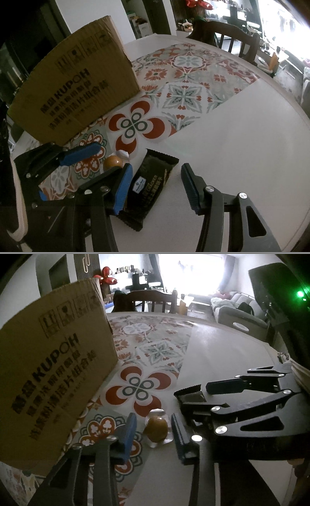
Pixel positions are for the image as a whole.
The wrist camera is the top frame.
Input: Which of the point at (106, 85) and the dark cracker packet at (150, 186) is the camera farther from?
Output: Probably the point at (106, 85).
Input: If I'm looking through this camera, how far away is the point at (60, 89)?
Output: It's about 0.120 m away.
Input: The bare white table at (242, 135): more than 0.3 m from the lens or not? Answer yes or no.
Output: No.
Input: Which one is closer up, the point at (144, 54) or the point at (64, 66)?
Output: The point at (64, 66) is in front.
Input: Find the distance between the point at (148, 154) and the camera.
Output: Looks like 0.135 m.
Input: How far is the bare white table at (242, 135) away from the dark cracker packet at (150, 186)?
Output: I get 0.128 m.
